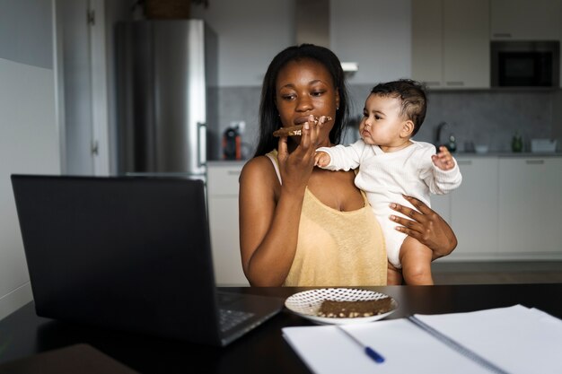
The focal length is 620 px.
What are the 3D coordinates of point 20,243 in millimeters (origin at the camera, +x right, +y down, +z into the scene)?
(-1117, 242, 2656)

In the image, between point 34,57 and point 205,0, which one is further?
point 205,0

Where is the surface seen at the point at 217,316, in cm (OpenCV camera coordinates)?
(-9, 18, 85)

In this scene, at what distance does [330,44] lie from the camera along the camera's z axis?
5.56 m

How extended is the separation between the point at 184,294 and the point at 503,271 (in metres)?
4.74

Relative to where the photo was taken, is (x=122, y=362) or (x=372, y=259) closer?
(x=122, y=362)

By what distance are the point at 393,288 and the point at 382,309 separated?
0.25 metres

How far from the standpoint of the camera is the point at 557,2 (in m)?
5.38

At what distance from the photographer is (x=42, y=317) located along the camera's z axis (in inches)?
42.4

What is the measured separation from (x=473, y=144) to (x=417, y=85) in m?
4.03

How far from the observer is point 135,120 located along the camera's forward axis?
4.86 meters

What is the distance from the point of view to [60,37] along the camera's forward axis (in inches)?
150

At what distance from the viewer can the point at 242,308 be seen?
104cm

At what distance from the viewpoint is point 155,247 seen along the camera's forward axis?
84 cm

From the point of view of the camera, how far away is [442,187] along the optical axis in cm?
180

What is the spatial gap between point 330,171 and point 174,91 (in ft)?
10.6

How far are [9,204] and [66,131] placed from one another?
217cm

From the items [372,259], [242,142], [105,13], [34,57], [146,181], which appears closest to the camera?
[146,181]

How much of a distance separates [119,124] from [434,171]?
11.7 ft

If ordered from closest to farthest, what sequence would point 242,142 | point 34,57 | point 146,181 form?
point 146,181, point 34,57, point 242,142

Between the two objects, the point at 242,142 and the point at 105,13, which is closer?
the point at 105,13

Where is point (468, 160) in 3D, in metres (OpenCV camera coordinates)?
(1.57, -0.23, 5.21)

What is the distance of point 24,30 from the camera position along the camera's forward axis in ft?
9.05
